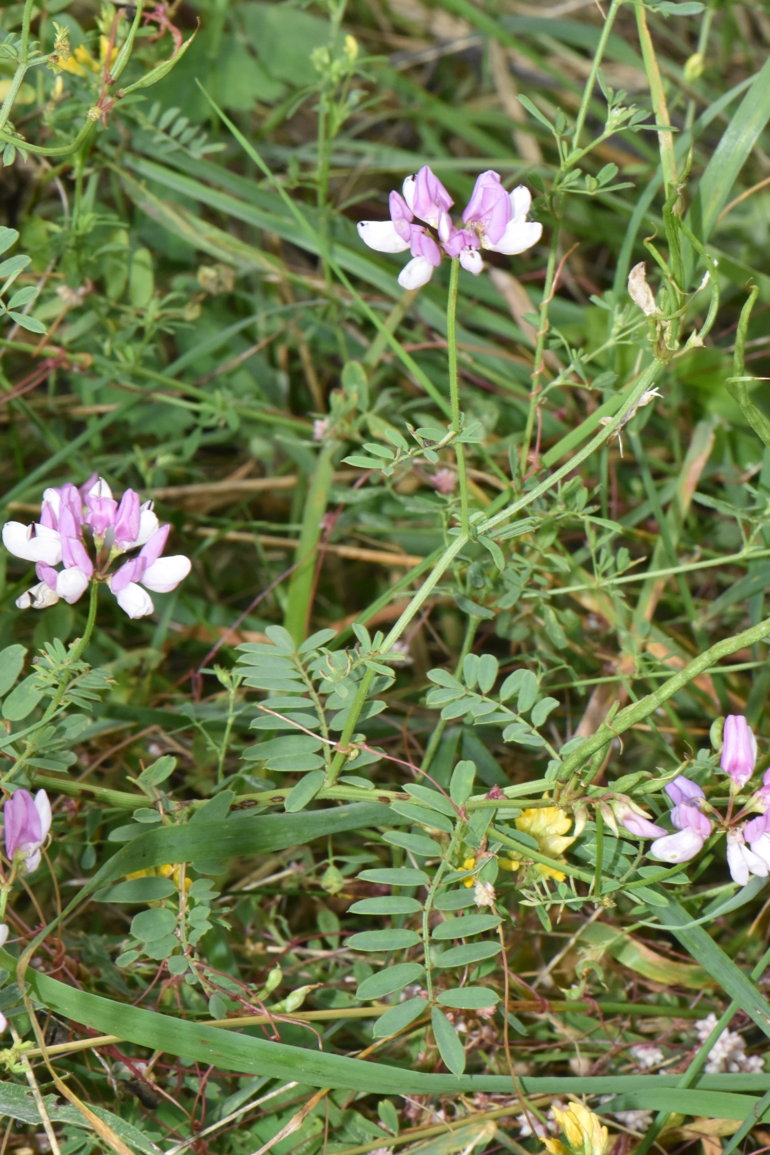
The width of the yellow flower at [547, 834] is 9 millimeters.
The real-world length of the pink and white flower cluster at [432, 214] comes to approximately 28 millimeters.
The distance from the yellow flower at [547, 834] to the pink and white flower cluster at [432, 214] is 107 millimeters.
